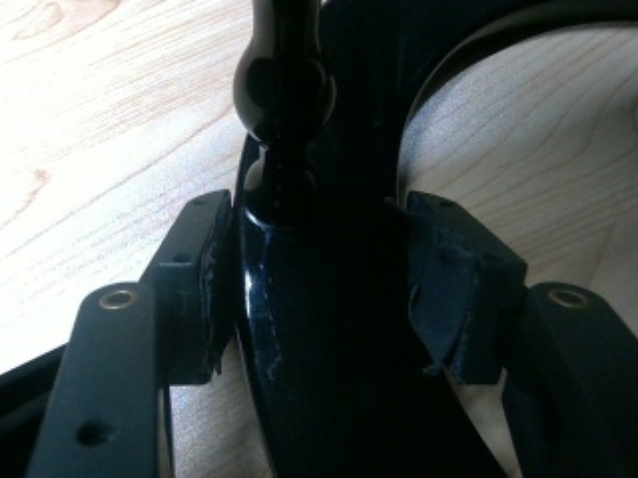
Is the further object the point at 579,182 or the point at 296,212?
the point at 579,182

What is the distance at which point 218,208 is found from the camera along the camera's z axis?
0.095 m

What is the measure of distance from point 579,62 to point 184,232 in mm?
143

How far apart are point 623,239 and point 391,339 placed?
0.076 metres

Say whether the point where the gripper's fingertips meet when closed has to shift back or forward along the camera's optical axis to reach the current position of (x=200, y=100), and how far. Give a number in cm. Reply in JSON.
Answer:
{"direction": "forward", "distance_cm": 2.6}

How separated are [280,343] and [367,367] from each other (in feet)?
0.064

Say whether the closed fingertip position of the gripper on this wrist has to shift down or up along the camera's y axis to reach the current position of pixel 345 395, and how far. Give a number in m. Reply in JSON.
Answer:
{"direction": "down", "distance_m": 0.030}

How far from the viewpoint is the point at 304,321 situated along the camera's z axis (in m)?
0.094

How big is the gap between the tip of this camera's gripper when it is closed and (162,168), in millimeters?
56

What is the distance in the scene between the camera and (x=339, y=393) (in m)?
0.090

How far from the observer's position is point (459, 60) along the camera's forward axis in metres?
0.141

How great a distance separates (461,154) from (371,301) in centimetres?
6.1

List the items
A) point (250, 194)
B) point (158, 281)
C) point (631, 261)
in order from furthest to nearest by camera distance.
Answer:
point (631, 261)
point (250, 194)
point (158, 281)

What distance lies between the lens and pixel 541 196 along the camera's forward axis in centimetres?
12.9

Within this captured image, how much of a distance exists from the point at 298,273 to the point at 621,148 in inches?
4.40

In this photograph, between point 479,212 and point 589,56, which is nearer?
point 479,212

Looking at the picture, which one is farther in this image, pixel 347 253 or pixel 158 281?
pixel 347 253

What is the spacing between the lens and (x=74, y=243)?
113mm

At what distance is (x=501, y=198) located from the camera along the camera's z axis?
5.05 inches

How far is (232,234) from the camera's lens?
0.322 ft

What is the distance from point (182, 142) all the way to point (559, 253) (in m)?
0.112

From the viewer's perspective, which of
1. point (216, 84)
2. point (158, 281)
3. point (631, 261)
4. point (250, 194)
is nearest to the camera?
point (158, 281)

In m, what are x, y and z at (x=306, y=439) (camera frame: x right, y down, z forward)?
(-0.003, 0.040, 0.086)

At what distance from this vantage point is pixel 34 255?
0.111 meters

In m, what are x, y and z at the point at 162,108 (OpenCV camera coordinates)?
(-0.050, -0.042, 0.136)

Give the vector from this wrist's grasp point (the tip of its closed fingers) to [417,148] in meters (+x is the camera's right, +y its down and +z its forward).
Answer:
(0.025, -0.028, 0.013)

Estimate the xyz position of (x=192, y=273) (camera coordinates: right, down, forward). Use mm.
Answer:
(-22, 6, 74)
